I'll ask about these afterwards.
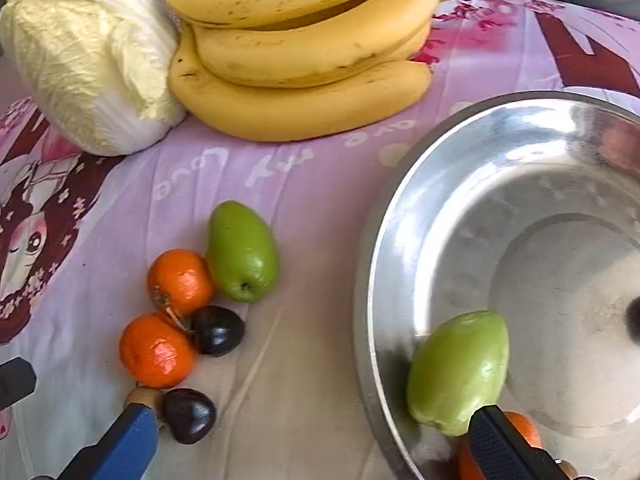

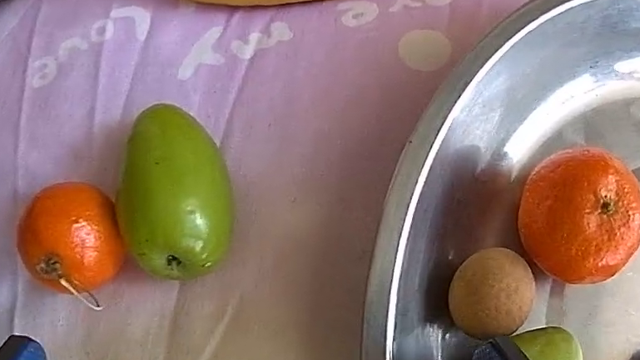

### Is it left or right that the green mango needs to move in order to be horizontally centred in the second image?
right

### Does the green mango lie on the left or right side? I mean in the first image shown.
right

